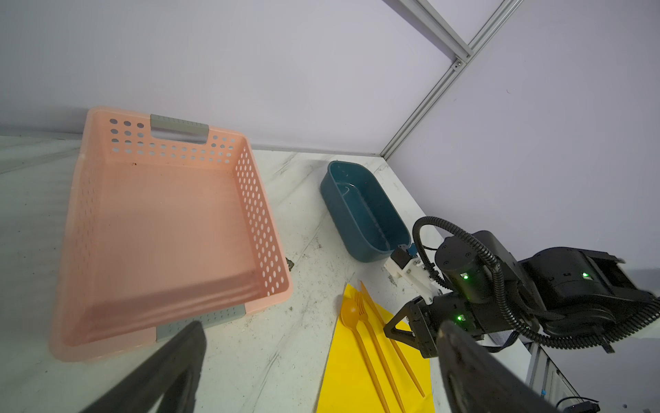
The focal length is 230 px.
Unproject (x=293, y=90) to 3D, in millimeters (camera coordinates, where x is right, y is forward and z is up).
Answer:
(-69, 525, 238)

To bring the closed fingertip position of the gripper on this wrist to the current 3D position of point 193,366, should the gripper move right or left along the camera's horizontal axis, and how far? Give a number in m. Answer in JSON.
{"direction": "left", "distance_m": 0.048}

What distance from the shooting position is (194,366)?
0.087 meters

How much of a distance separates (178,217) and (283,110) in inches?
12.74

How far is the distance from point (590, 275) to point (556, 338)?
0.232ft

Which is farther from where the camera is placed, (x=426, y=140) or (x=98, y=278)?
(x=426, y=140)

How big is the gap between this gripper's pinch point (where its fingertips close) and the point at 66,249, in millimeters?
256

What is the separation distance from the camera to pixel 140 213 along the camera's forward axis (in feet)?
1.099

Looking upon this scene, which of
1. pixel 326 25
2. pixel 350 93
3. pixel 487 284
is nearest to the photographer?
pixel 487 284

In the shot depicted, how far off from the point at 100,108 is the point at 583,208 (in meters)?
0.996

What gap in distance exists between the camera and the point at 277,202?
19.09 inches

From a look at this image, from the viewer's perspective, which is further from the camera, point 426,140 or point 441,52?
point 426,140

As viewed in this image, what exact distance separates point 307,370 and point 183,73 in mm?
479

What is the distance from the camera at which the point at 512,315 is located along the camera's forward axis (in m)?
0.260

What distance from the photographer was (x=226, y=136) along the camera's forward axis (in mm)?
413

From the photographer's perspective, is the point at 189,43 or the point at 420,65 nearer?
the point at 189,43

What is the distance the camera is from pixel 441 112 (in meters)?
0.803

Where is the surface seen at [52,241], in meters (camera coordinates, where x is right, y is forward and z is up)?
(-0.317, 0.270, -0.042)

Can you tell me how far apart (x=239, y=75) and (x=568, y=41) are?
0.804 meters

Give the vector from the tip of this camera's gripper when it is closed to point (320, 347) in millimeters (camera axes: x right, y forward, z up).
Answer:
(-4, 260, -155)

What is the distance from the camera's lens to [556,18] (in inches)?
23.53

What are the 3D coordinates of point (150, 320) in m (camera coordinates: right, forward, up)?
(-0.204, 0.272, -0.128)

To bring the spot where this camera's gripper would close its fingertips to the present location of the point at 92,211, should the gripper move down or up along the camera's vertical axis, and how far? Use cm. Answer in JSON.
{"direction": "up", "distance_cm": 4.1}

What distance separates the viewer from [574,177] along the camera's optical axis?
58.8cm

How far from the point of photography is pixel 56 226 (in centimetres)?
28.0

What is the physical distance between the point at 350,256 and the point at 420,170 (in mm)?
523

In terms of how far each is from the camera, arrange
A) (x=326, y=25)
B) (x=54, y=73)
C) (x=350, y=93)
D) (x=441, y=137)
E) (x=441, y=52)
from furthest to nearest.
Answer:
(x=441, y=137) → (x=441, y=52) → (x=350, y=93) → (x=326, y=25) → (x=54, y=73)
